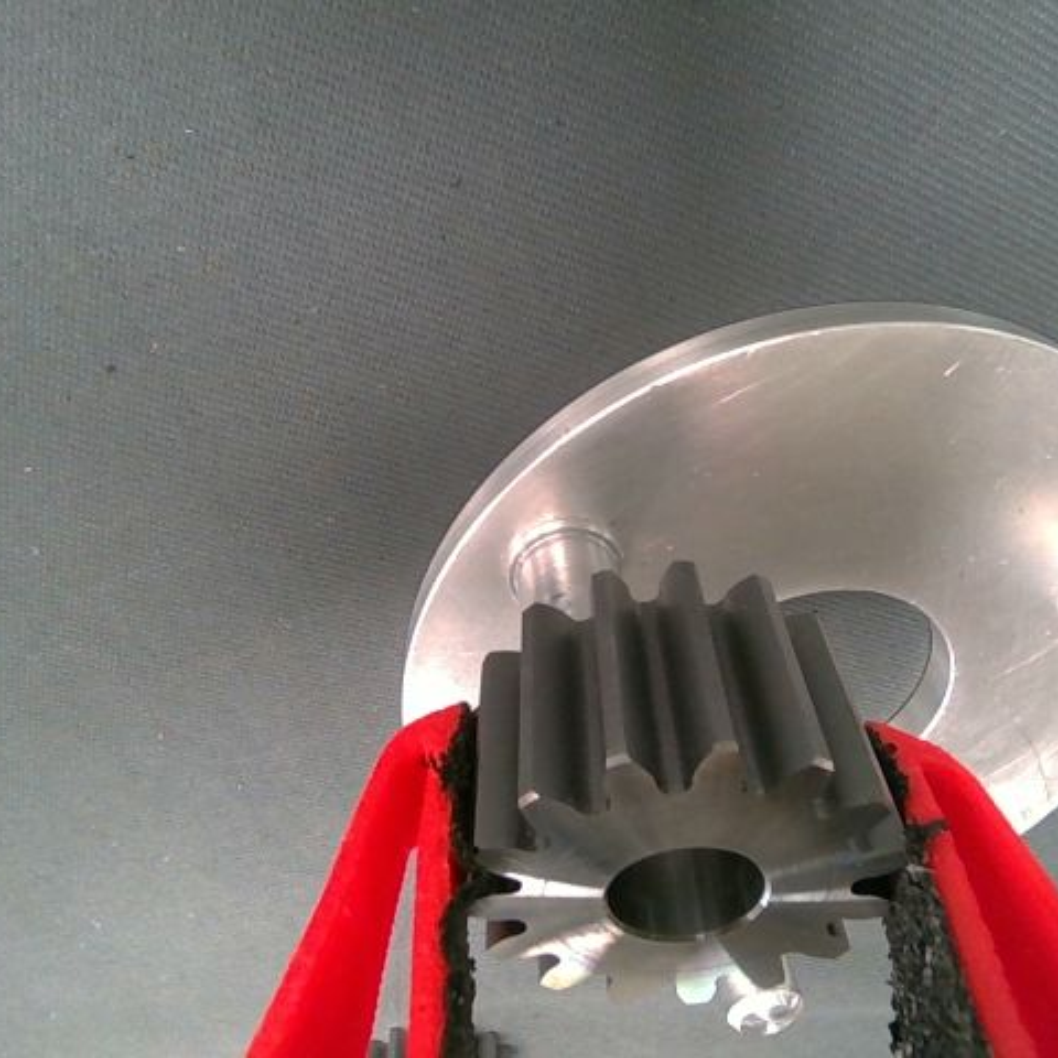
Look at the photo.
After rotating the image a quarter turn to the right, would the small silvery toothed gear at column 686, row 810 sit above or below the disc at column 926, row 457? above
In OpenGL-style texture coordinates with v = 0 at the bottom of the image, which has the greater v, the small silvery toothed gear at column 686, row 810 or the disc at column 926, row 457? the disc
Loading items starting from the right side of the image, is the small silvery toothed gear at column 686, row 810 loaded after or before the disc at column 926, row 457? after
If the two were slid sideways, each keeping its distance from the camera, until they overlapped in the picture, which of the disc at column 926, row 457 or the small silvery toothed gear at column 686, row 810 would be partly hidden? the disc
